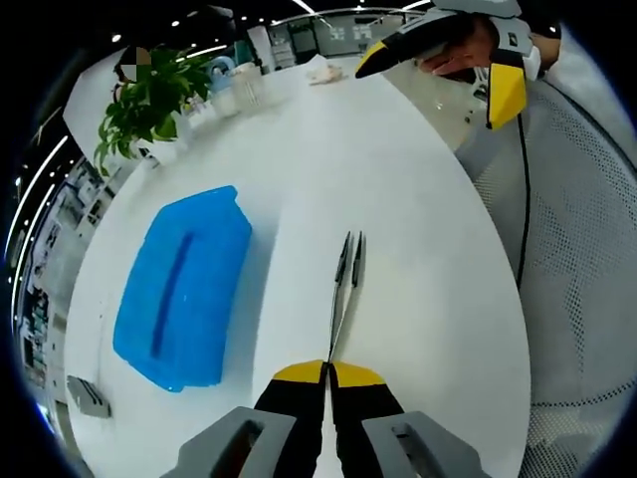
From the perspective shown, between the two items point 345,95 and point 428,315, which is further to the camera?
point 345,95

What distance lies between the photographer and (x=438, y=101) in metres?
1.903

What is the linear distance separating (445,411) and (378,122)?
36.6 cm

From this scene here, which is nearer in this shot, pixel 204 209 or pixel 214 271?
pixel 214 271

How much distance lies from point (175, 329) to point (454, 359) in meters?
0.246

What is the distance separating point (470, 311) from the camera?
5.03 inches

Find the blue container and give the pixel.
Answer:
(158, 363)

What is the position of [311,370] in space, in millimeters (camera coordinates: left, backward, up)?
(9, -90, -54)

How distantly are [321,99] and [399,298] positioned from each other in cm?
46.7

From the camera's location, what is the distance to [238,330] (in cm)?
15.4

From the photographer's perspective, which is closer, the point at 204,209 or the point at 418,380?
the point at 418,380

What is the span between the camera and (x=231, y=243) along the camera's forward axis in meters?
0.167

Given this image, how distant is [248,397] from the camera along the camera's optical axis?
125 mm

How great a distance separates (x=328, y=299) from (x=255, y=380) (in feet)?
0.283

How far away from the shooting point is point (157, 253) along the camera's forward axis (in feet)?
0.582

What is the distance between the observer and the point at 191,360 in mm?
105

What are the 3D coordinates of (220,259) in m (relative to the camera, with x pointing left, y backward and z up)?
(0.087, -0.151, -0.001)

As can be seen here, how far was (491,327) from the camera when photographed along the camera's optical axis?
117 mm
